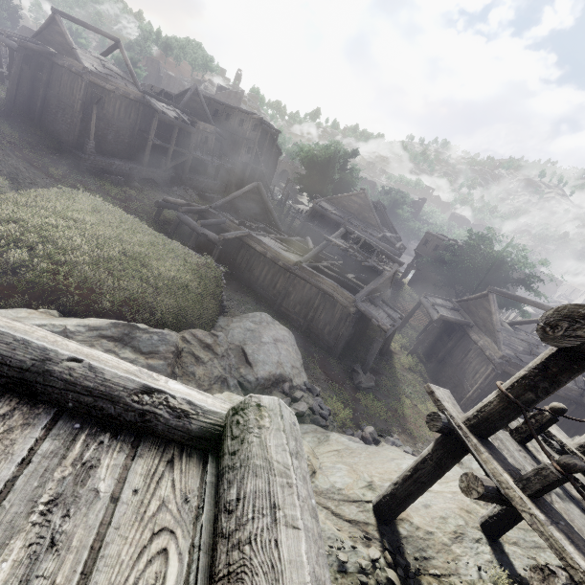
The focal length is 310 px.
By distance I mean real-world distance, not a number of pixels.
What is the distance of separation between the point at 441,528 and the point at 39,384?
24.2 feet

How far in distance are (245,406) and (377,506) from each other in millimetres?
5411

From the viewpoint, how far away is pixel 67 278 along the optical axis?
9671mm

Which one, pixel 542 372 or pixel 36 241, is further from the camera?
pixel 36 241

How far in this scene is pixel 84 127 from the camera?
81.8ft

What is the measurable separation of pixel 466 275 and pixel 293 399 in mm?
30155

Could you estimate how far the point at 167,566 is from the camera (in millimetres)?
1352

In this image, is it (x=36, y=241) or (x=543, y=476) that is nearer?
(x=543, y=476)

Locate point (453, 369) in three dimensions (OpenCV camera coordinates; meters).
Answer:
(11.27, 5.37, 21.66)

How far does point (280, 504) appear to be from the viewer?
4.53 feet

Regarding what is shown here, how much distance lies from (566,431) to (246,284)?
72.2ft

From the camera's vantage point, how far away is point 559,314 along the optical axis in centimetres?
371

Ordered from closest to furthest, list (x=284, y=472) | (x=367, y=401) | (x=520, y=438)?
1. (x=284, y=472)
2. (x=520, y=438)
3. (x=367, y=401)

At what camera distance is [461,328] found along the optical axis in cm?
2313

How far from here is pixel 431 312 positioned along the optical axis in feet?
78.1

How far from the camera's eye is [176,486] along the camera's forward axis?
164 cm

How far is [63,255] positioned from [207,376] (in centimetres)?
625

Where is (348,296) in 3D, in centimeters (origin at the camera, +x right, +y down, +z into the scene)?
(337, 23, 1836)

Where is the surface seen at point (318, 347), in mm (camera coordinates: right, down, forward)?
(1607, 3397, 19119)

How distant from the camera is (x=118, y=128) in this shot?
1066 inches

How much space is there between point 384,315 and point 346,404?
20.7ft

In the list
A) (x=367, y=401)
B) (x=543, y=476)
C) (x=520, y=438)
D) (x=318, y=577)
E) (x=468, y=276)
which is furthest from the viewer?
(x=468, y=276)

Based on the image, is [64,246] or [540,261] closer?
[64,246]
